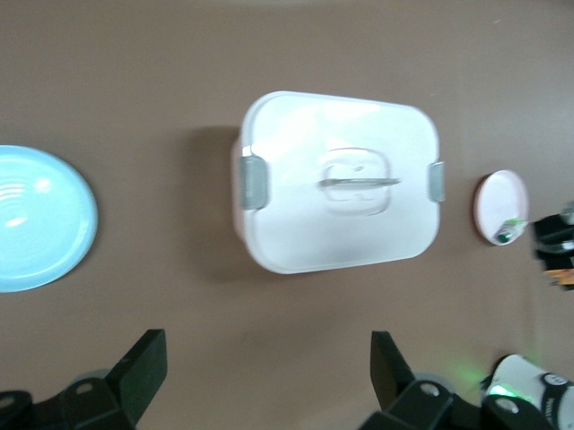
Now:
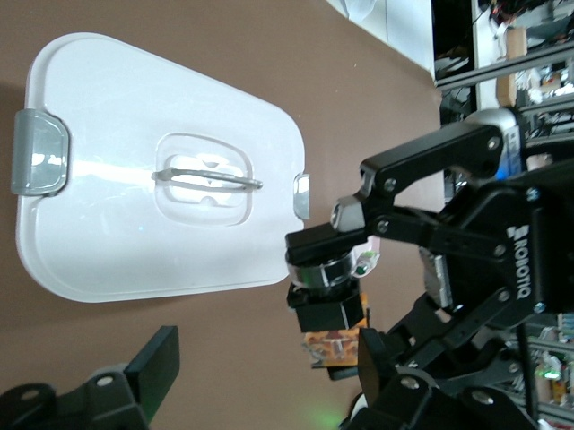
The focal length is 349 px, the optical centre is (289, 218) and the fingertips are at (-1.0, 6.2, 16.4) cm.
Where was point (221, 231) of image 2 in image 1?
[368, 219]
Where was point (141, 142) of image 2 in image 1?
[309, 162]
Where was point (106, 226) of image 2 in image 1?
[293, 223]
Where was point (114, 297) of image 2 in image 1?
[299, 270]
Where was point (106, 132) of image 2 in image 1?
[288, 160]
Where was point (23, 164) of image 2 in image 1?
[245, 191]
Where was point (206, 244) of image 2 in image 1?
[357, 230]
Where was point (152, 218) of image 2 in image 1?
[319, 214]
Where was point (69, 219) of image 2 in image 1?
[273, 221]
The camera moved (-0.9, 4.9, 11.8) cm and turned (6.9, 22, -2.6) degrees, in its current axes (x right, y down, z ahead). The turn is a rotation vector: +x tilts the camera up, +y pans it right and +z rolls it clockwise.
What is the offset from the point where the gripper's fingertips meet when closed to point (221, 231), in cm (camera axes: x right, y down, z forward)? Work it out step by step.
In image 1: (368, 219)
Lens distortion: small
Corrected for the turn = (368, 219) rotated by (-6.9, -22, 2.6) degrees = (231, 262)
Disparity in y = 262 - 231 = 31 px
Pixels from centre = 262 - 218 = 44 px
Depth = (focal length * move down - pixels from centre * move ahead) / disparity = (349 * 4.9 - 44 * 11.8) / 31 = (1710.1 - 519.2) / 31 = 1190.9 / 31 = 38.4 cm
Right of the camera = (x - centre x) * depth / focal length = (221 - 289) * 38.4 / 349 = -7.5 cm
Down from the camera = (y - centre y) * depth / focal length = (231 - 218) * 38.4 / 349 = 1.4 cm
Offset = (right, down, depth) - fingertips = (-7.5, 1.4, 38.4) - (-1.0, 6.2, 16.4) = (-6.5, -4.8, 22.0) cm
Between the fingers? no
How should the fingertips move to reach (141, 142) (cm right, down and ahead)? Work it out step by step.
In image 1: (309, 162)
Lens distortion: small
Corrected for the turn = (309, 162) rotated by (-6.9, -22, 2.6) degrees = (173, 201)
Disparity in y = 201 - 142 = 59 px
Pixels from centre = 201 - 218 = -17 px
Depth = (focal length * move down - pixels from centre * move ahead) / disparity = (349 * 4.9 - (-17) * 11.8) / 59 = (1710.1 - (-200.6)) / 59 = 1910.7 / 59 = 32.4 cm
Right of the camera ≈ -13.9 cm
Down from the camera ≈ -7.1 cm
Offset = (right, down, depth) - fingertips = (-13.9, -7.1, 32.4) - (-1.0, 6.2, 16.4) = (-12.9, -13.3, 16.0) cm
Between the fingers? no
